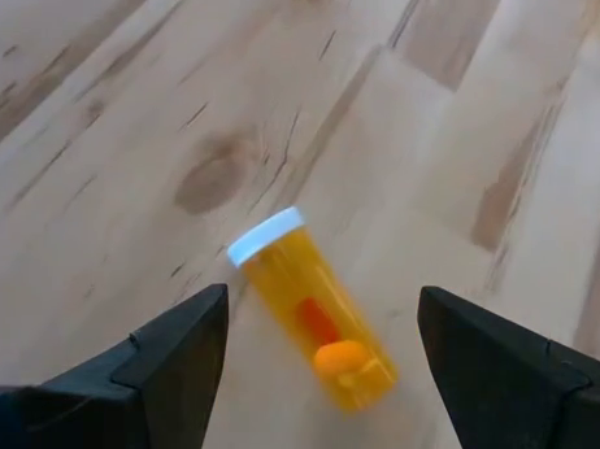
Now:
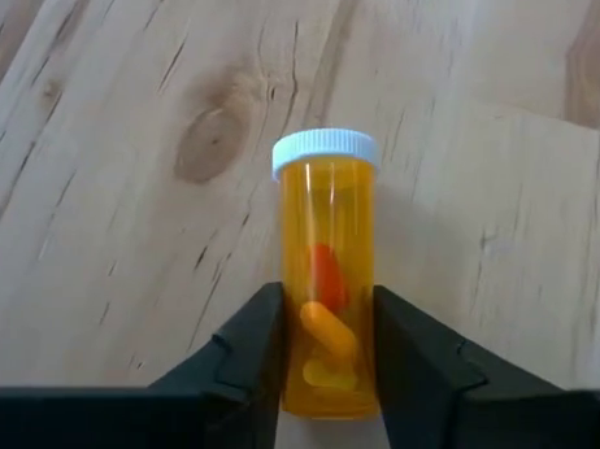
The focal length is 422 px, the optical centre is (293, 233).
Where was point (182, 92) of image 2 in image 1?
[197, 140]
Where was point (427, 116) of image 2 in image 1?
[375, 209]
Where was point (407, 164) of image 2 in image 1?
[351, 241]
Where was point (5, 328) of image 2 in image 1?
[1, 286]
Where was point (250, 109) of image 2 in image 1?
[245, 167]
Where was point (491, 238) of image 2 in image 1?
[398, 312]
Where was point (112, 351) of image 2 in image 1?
[85, 325]
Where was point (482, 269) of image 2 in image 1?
[386, 333]
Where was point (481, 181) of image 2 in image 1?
[401, 268]
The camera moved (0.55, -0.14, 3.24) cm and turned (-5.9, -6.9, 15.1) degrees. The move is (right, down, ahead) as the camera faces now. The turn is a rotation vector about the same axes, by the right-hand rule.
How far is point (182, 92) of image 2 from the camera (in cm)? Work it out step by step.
Match in image 1: (197, 140)
Lens distortion: small
With the camera's turn undone = (197, 140) rotated by (5.9, 6.9, -15.1) degrees = (221, 118)
Disparity in x = 221 - 182 = 39 px
Pixels from centre = 221 - 293 = -72 px
Depth = (focal length × move right - pixels from centre × move ahead) / disparity = (422 × 0.55 - (-72) × 3.24) / 39 = (232.1 - (-233.28)) / 39 = 465.38 / 39 = 11.9 cm
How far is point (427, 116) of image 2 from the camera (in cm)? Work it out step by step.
Match in image 1: (375, 209)
Lens distortion: small
With the camera's turn undone = (375, 209) rotated by (5.9, 6.9, -15.1) degrees = (415, 136)
Disparity in y = 136 - 116 = 20 px
Pixels from centre = 136 - 233 = -97 px
Depth = (focal length × move down - pixels from centre × move ahead) / disparity = (422 × (-0.14) - (-97) × 3.24) / 20 = (-59.08 - (-314.28)) / 20 = 255.2 / 20 = 12.8 cm
